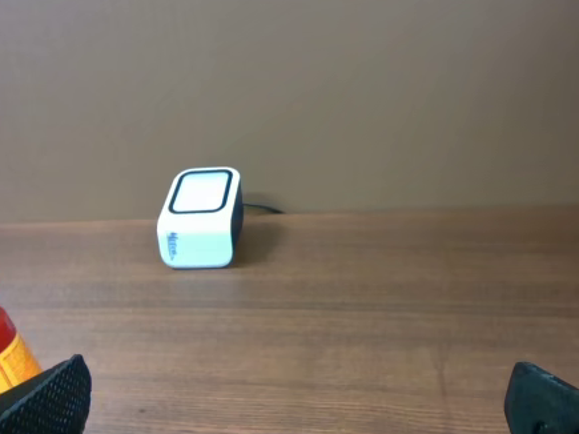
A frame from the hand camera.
which of the surface at (320, 352) and the surface at (292, 234) does the camera see from farther away
the surface at (292, 234)

What distance is the surface at (108, 159) from the camera at? I need it in mm. No need to be exact. Say it as you would aloud.
six hundred forty-three millimetres

Find the real distance, not the image one, between the surface at (292, 234) and the surface at (353, 192). I need it in mm. No need to be exact. Say it as you would aloud.
one hundred thirteen millimetres

Please tell me the depth of the surface at (23, 397) as seen from the camera. I need it in mm. No need to be exact. Say it as you would aloud.
seventy-four millimetres

